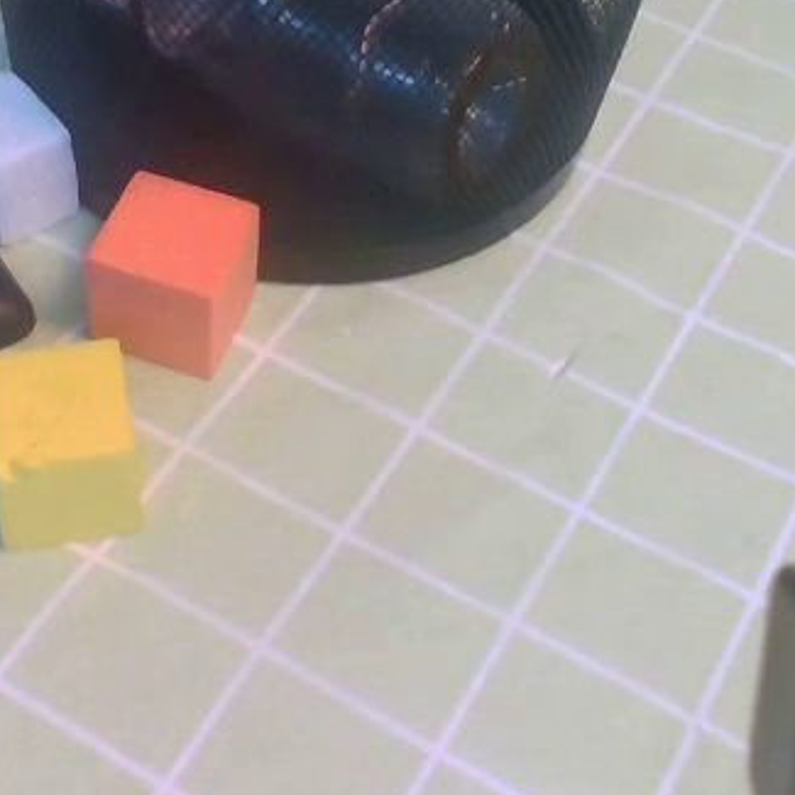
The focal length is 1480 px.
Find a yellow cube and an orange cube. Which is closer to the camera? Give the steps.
Yellow cube: at (67, 468), depth: about 35.1 cm
Orange cube: at (174, 255), depth: about 39.3 cm
Compare the depths: 35.1 < 39.3
Closer to the camera: yellow cube
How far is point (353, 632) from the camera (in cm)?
36.6
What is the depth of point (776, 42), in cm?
51.4
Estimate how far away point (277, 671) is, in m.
0.358
